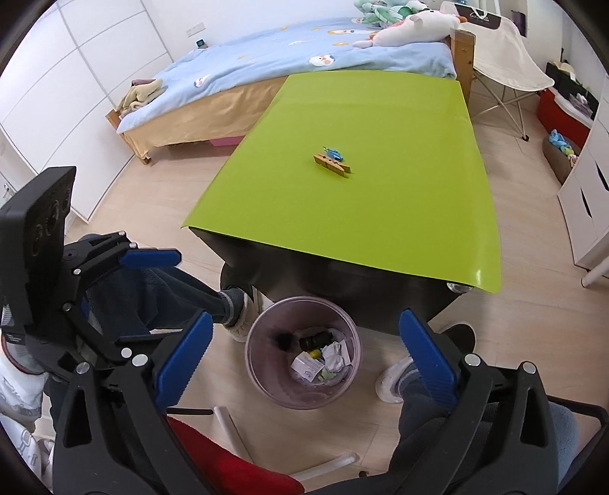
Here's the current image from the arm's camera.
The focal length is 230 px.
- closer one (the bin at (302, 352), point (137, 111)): the bin at (302, 352)
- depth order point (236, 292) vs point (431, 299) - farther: point (236, 292)
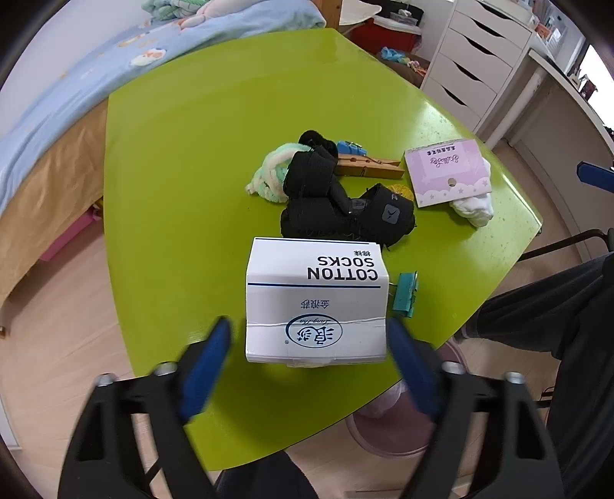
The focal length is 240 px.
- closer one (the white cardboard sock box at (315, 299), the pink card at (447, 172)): the white cardboard sock box
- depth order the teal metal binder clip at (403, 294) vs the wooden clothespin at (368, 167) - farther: the wooden clothespin
